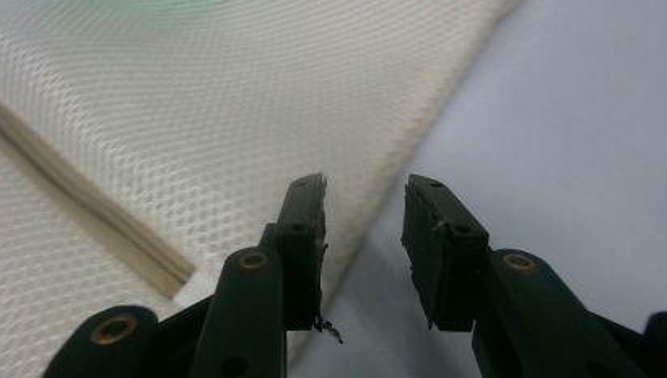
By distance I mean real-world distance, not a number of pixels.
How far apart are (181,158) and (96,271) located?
4.9 centimetres

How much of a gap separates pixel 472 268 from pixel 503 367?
2.0cm

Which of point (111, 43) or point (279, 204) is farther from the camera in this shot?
point (111, 43)

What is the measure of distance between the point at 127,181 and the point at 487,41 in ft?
0.574

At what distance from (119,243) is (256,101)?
3.06 inches

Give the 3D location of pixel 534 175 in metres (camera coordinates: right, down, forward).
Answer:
(0.080, -0.006, 0.141)

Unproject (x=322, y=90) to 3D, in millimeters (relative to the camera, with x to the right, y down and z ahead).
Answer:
(-5, -44, 158)

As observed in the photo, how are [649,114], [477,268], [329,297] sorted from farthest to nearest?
1. [649,114]
2. [329,297]
3. [477,268]

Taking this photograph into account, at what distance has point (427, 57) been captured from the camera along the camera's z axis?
0.166 m

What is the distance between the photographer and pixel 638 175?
0.460 ft

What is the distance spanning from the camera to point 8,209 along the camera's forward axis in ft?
0.439

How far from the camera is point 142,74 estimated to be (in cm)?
15.9

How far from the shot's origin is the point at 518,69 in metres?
0.167

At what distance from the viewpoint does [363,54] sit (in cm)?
16.8

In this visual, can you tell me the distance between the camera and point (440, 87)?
0.158 metres

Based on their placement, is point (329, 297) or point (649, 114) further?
point (649, 114)

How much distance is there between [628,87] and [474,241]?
0.147 metres

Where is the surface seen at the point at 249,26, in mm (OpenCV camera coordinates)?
(-43, -82, 179)

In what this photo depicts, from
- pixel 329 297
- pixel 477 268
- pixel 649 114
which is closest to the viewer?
pixel 477 268

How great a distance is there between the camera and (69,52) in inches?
6.31

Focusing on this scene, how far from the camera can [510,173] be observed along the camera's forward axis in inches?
5.59

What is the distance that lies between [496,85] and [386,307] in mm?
113

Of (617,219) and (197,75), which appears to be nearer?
(617,219)
